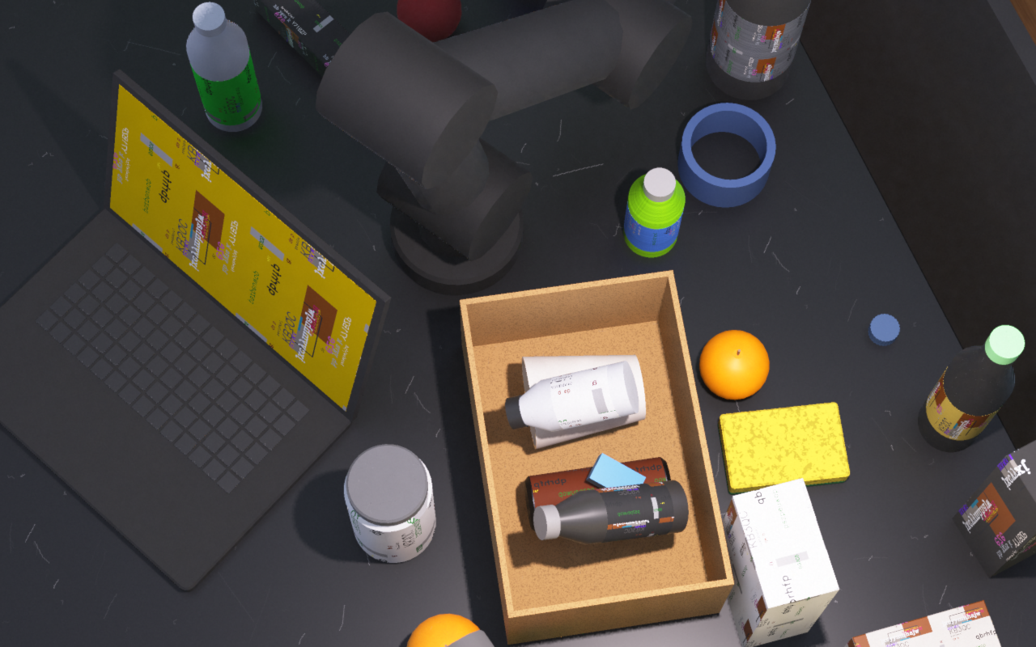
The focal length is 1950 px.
Say the depth of the jar at (390, 503). Reply in plain English. -> I'd estimate 1.71 metres.
In this photo, does the bottle at (615, 513) lie less than 4 metres from the point the shot was taken from? Answer yes or no. -> yes
I'd like the distance from the camera to the spot at pixel (584, 523). Reply in plain English. -> Roughly 1.72 metres.
depth of the box at (776, 564)
Reply in plain English. -> Estimated at 1.66 metres.
Please report the distance between the lens and the spot at pixel (943, 43). Reply in plain English. -> It's roughly 2.01 metres from the lens.
Say the depth of the spot at pixel (685, 354). Reply in plain English. -> I'd estimate 1.79 metres.
